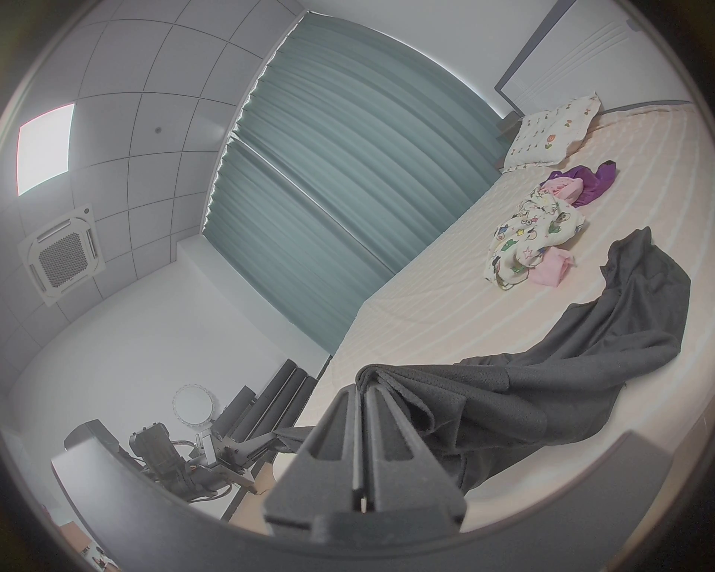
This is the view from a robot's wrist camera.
Question: Which has the larger depth value, the spot at pixel (390, 183) or the spot at pixel (216, 296)?
(A) the spot at pixel (390, 183)
(B) the spot at pixel (216, 296)
Answer: B

Question: What's the camera's distance to the spot at pixel (264, 347)?
(A) 464 centimeters
(B) 234 centimeters
Answer: B

Question: How long would a straight line from the spot at pixel (273, 221) to the spot at pixel (286, 171) be?
(A) 58 centimeters
(B) 40 centimeters
Answer: A

Question: How much distance separates the camera from the spot at pixel (273, 221)?
(A) 114 centimeters
(B) 374 centimeters
(C) 677 centimeters
(D) 206 centimeters
Answer: D

Question: Looking at this photo, what's the depth of the spot at pixel (213, 281)?
(A) 507 centimeters
(B) 232 centimeters
(C) 343 centimeters
(D) 157 centimeters
Answer: B

Question: How far is the spot at pixel (286, 171) from me, looking through this camera?
(A) 175 centimeters
(B) 48 centimeters
(C) 92 centimeters
Answer: A

